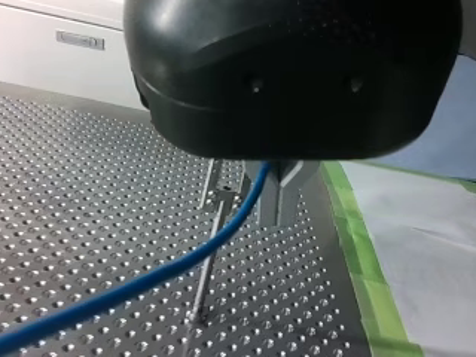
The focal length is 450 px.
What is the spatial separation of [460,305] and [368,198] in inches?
8.44

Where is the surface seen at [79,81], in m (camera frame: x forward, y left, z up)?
(1.195, 0.413, 0.254)

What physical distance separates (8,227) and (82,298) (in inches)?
4.80

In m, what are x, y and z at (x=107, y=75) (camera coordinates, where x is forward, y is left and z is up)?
(1.191, 0.338, 0.268)

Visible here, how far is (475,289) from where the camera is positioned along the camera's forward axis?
52.2 centimetres

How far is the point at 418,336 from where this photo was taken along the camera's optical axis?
415mm

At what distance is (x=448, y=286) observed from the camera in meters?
0.513

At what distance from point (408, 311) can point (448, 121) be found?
2.084 ft

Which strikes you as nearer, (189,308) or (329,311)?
(189,308)

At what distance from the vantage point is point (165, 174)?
58.5 cm

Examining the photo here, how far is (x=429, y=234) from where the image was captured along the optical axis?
0.615m

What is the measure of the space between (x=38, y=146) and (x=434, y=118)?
0.776 m

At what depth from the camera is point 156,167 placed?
599mm

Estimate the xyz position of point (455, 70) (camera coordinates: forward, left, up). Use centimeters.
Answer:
(112.0, -53.6, 26.5)

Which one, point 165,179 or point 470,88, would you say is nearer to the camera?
point 165,179

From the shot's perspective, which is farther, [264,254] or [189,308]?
[264,254]

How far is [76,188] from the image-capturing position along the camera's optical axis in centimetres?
50.9

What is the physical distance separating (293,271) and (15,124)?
42.4 centimetres

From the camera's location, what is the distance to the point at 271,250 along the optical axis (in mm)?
483

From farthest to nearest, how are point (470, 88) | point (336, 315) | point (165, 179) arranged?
point (470, 88)
point (165, 179)
point (336, 315)

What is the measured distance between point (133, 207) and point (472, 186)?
0.633 meters

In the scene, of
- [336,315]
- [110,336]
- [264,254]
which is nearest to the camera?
[110,336]

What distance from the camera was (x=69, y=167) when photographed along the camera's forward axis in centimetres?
54.7
